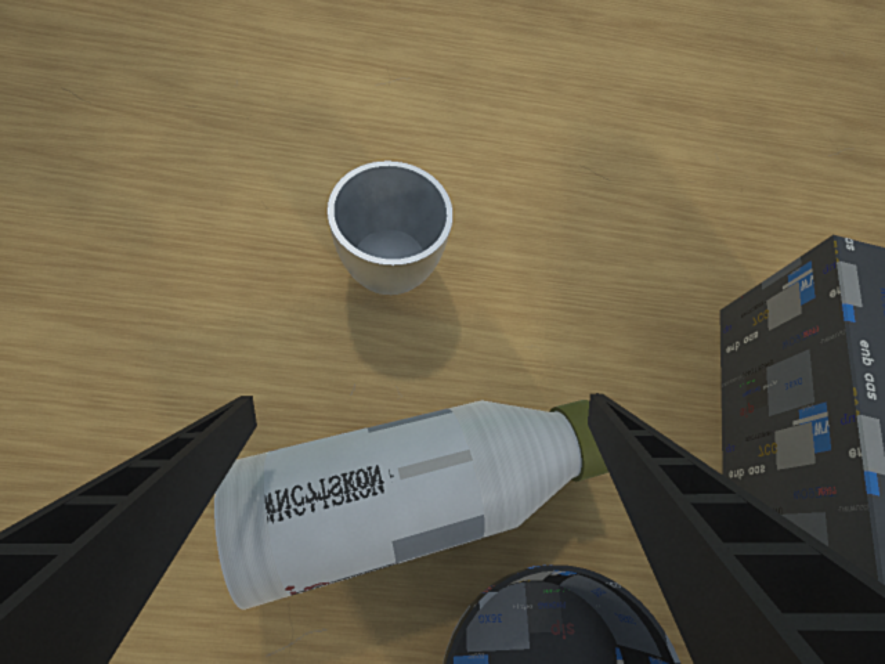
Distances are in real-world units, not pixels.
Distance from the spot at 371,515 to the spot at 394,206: 14.2 cm
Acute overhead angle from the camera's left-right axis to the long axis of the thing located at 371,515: 15 deg
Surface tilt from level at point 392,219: 71 deg
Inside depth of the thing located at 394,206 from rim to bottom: 3.9 cm
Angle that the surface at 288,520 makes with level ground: 5 deg
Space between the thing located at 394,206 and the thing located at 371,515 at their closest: 5.7 cm
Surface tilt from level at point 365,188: 87 deg
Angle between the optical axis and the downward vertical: 23 deg
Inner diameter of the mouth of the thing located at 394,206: 4.7 cm
